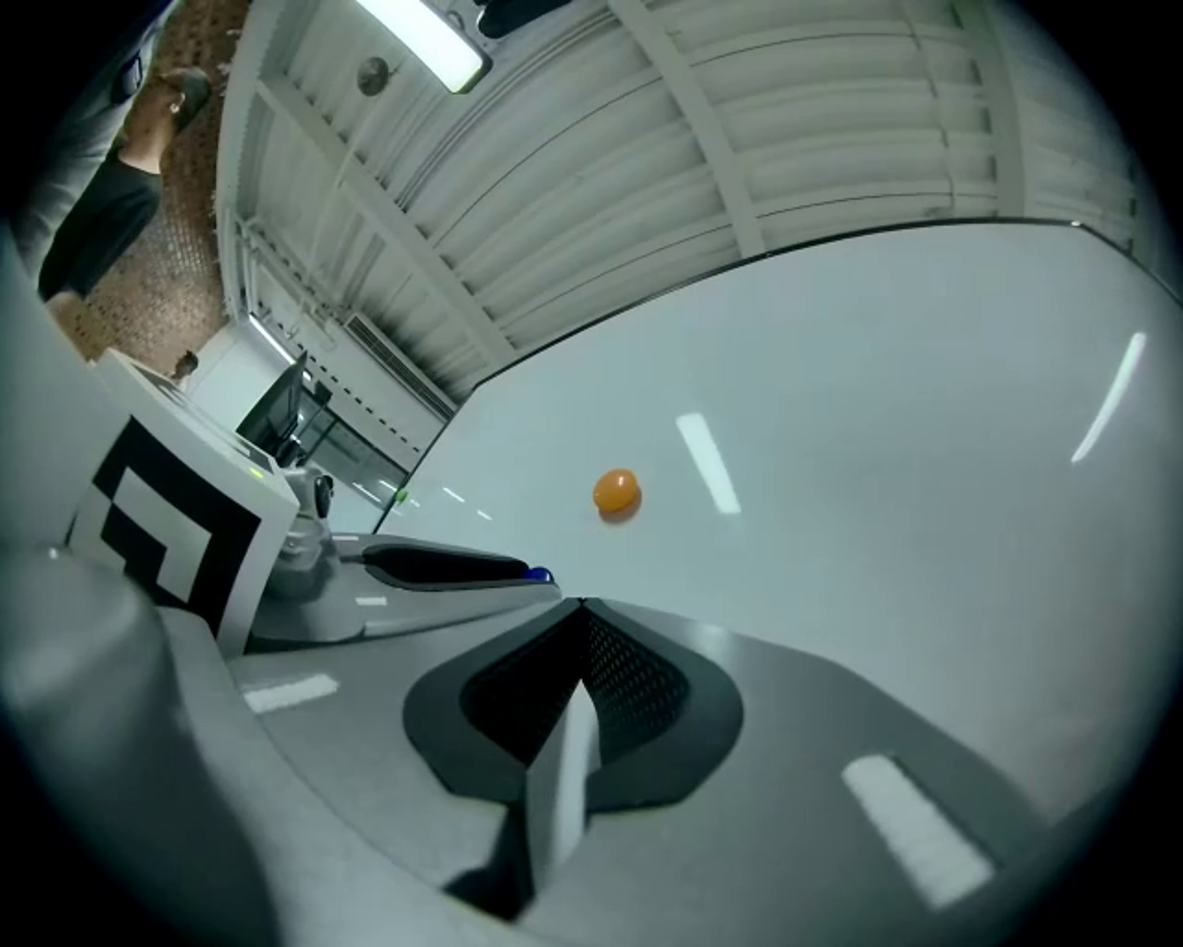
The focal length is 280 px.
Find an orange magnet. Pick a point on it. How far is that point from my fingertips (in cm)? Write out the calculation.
Where the fingertips would meet: pixel (569, 597), depth ~ 10.7 cm
Orange magnet: pixel (614, 492), depth ~ 16.2 cm
Ahead = object depth - fingertip depth = 16.2 - 10.7 = 5.5 cm
Right of the fingertips ~ 2.3 cm
Down from the fingertips ~ -3.7 cm
Total distance = sqrt(ahead**2 + right**2 + down**2) = sqrt(5.5**2 + 2.3**2 + (-3.7)**2) = 7.0 cm
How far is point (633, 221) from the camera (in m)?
1.08
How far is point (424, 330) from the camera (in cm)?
201.5
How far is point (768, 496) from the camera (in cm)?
11.9
